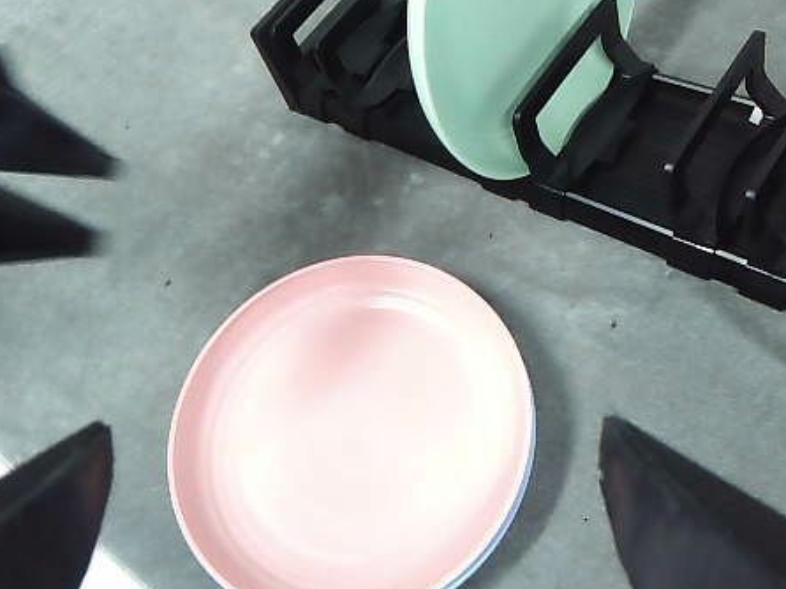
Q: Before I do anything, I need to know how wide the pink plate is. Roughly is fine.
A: 201 mm
